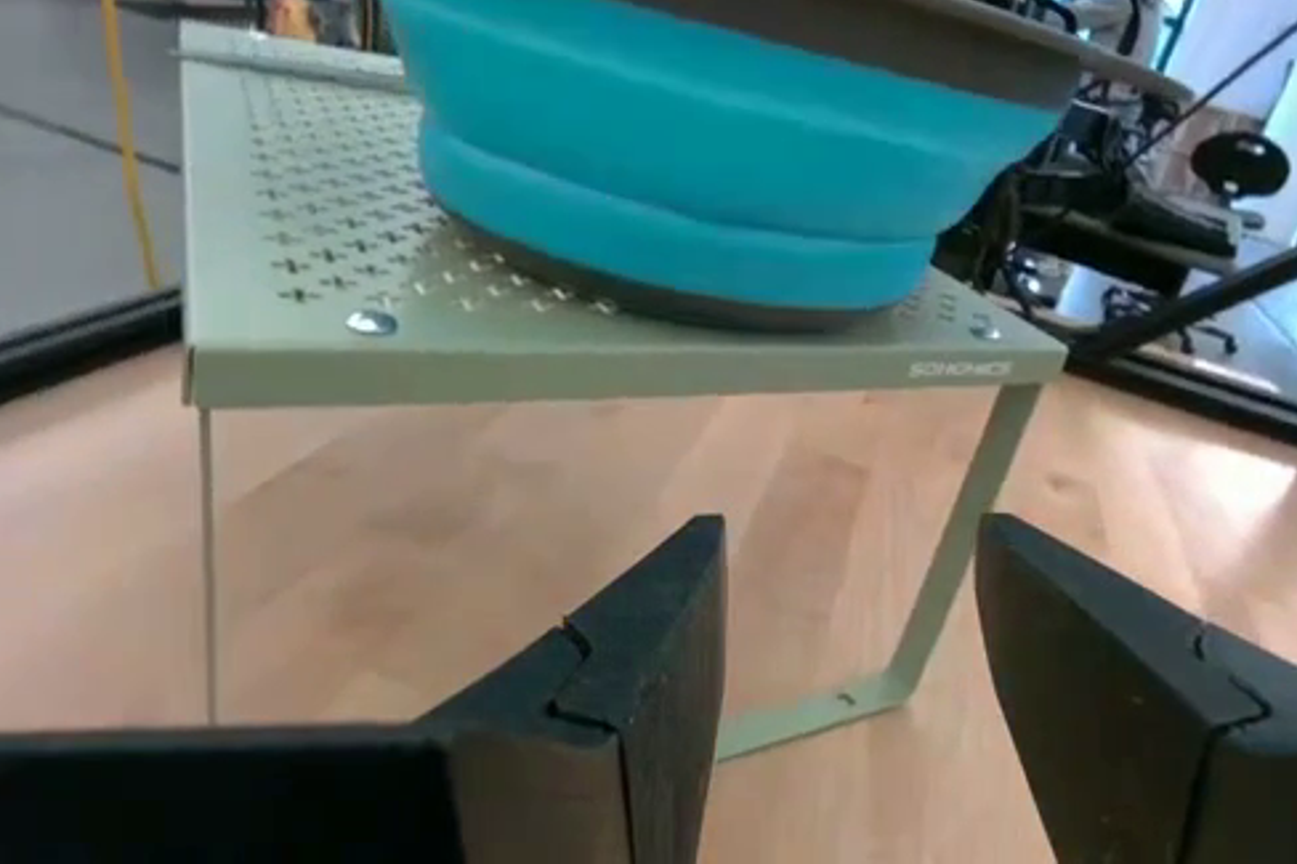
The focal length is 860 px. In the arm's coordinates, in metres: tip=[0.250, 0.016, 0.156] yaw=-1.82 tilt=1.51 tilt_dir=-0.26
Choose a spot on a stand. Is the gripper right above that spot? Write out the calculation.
Stand: pixel (354, 307)
Where the gripper would land: below the picture
Gap right in the picture ≈ -0.092 m
Gap up in the picture ≈ 0.070 m
Picture right, in the arm's axes = (cos(yaw), sin(yaw)) = (cos(-1.82), sin(-1.82)) = (-0.247, -0.969)
Picture up, in the arm's axes = (-sin(yaw), cos(yaw)) = (0.969, -0.247)
Move = gap right · picture right + gap up · picture up = -0.092 · (-0.247, -0.969) + 0.070 · (0.969, -0.247) = (0.091, 0.072) m
Goal = tip + move = (0.250, 0.016) + (0.091, 0.072) = (0.341, 0.088) m
Length of the move = √(0.091² + 0.072²) = 0.116 m
Lined up (within 0.02 m)? 0.116 ≥ 0.02, so no
